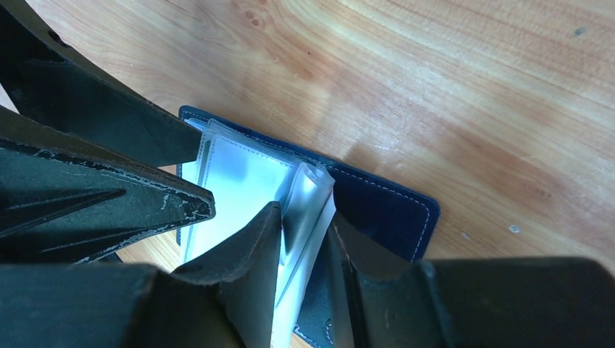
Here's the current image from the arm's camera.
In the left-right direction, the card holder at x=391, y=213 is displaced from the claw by 1.7 in to the right.
